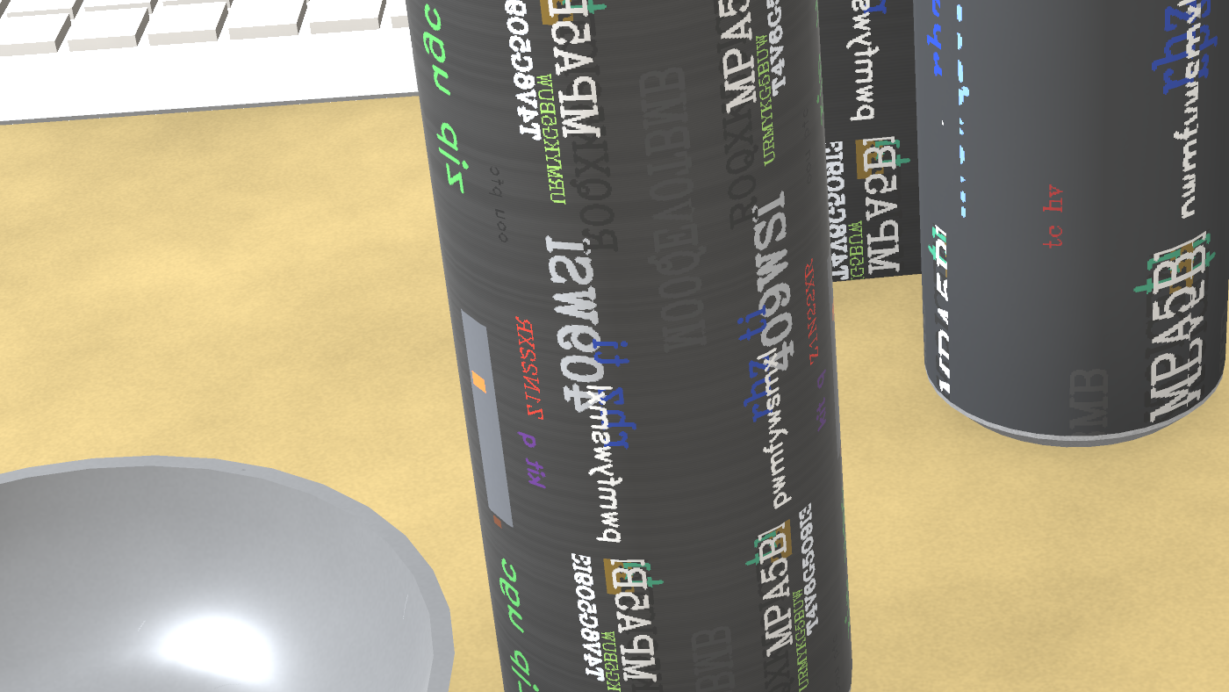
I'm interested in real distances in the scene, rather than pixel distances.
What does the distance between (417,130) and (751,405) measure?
249mm

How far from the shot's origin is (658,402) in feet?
1.08

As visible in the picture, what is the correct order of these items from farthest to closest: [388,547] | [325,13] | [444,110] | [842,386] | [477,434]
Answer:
[325,13]
[842,386]
[388,547]
[477,434]
[444,110]

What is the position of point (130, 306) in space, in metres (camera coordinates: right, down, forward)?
(-0.098, -0.008, 0.509)

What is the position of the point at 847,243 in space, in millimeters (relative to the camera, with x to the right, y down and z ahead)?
(45, -20, 487)

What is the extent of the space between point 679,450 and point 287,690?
8.9 cm

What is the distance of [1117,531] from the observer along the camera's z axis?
41.4 cm

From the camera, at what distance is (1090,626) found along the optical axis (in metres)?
0.39

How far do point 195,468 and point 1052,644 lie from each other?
13.8 cm

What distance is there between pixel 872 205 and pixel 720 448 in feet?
0.52

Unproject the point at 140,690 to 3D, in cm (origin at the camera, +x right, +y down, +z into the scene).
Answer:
(-7.4, 5.4, 39.4)

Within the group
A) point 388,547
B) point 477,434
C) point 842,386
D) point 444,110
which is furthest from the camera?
point 842,386

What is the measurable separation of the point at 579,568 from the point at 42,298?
20.9 centimetres

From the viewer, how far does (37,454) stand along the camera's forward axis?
1.523 ft

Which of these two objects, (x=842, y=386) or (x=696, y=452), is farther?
(x=842, y=386)

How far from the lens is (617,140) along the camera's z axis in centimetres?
30.8

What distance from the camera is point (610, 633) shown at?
0.35m

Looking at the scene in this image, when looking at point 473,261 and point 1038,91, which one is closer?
point 473,261

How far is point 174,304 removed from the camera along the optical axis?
0.51 m

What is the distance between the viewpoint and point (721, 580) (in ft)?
1.13

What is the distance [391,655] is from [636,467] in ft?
0.20

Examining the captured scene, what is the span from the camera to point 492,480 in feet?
1.15

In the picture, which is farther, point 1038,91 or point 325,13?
point 325,13
